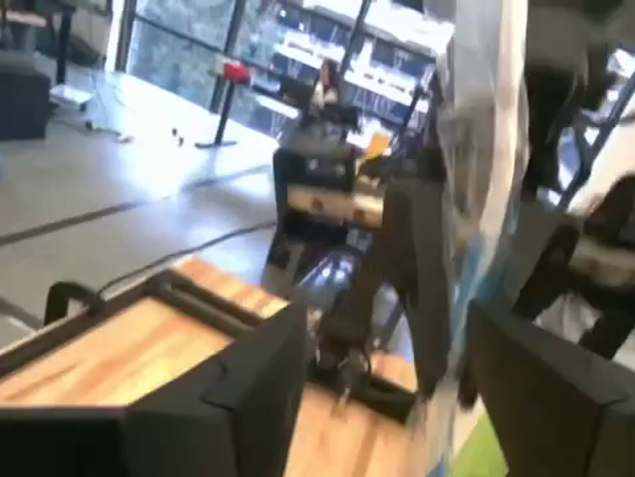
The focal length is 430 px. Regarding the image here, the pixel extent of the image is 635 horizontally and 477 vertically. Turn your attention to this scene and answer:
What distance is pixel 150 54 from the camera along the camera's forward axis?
5261 millimetres

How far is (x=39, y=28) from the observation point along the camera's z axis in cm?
359.8

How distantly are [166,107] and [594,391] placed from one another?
5.78 metres

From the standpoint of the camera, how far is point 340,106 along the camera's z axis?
458.3 centimetres

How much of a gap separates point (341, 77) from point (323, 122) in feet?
1.74

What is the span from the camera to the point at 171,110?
529.5 cm

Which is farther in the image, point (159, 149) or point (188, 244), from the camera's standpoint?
point (159, 149)

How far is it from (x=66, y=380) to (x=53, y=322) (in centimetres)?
11.5

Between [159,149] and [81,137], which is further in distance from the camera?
[159,149]

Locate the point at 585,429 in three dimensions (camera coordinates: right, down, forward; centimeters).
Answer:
(3.9, 2.8, 5.8)

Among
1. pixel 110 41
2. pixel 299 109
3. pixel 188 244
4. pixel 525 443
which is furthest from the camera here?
pixel 110 41

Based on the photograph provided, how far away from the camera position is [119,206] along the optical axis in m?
3.06

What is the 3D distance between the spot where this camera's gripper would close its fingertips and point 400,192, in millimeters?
74

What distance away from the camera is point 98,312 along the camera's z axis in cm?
73.5

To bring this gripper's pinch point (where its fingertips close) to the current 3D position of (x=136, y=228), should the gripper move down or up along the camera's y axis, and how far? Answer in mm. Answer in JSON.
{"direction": "up", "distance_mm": 84}

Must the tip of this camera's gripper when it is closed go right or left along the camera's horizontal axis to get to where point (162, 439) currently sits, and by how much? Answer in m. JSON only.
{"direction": "left", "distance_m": 0.033}

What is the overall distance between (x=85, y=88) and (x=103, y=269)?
10.762 feet

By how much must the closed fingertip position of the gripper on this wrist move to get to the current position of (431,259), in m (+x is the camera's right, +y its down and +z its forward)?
(0.022, -0.013, 0.045)

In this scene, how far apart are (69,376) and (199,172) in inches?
146.12

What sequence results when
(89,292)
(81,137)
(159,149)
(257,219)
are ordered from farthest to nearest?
(159,149) > (81,137) > (257,219) > (89,292)

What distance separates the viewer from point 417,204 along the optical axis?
6.47 inches

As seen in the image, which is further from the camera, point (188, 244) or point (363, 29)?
point (363, 29)

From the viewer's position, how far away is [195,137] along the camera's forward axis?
4948 millimetres

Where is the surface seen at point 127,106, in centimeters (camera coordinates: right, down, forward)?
(-213.8, -149.4, 504.2)

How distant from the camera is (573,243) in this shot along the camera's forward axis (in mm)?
164

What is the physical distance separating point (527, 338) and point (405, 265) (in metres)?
0.10

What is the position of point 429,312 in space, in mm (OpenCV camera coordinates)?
(38, 25, 140)
